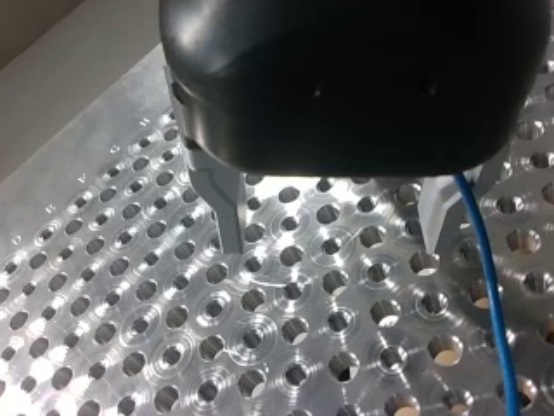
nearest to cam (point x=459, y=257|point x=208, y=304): point x=459, y=257
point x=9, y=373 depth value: 19.4 centimetres
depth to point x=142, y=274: 20.0 centimetres
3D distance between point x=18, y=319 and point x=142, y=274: 5.5 centimetres
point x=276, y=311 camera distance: 16.8 centimetres
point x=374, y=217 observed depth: 17.7 centimetres
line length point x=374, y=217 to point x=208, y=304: 6.4 centimetres
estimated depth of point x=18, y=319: 21.0 centimetres
